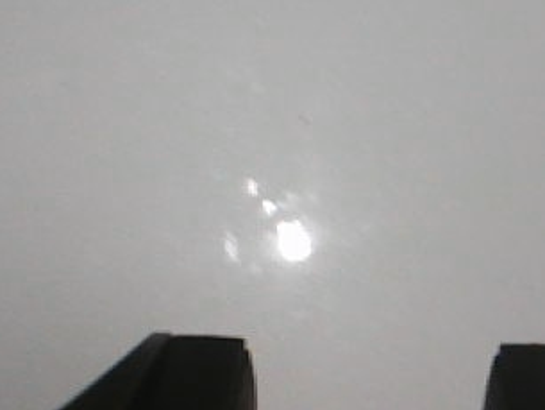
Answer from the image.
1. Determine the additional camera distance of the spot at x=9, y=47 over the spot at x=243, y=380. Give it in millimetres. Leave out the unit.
547
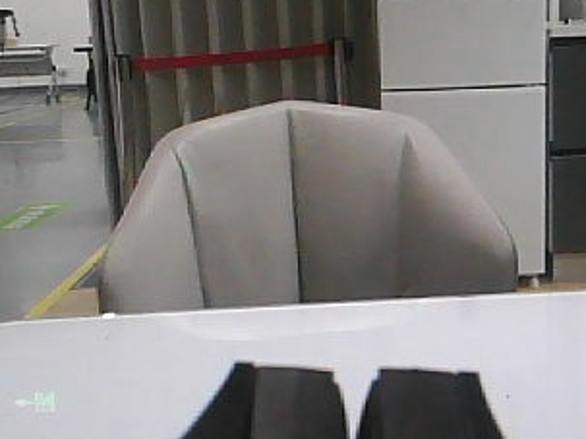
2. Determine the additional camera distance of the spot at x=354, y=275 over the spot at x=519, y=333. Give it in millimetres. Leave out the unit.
379
